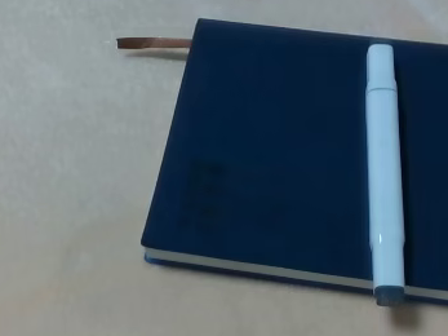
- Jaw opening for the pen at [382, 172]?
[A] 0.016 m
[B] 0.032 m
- A
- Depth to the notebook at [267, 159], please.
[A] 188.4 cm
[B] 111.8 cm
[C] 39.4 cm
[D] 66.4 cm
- C
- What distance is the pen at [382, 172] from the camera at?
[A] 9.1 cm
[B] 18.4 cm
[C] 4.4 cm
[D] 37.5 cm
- D
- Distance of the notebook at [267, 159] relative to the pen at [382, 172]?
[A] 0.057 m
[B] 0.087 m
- A
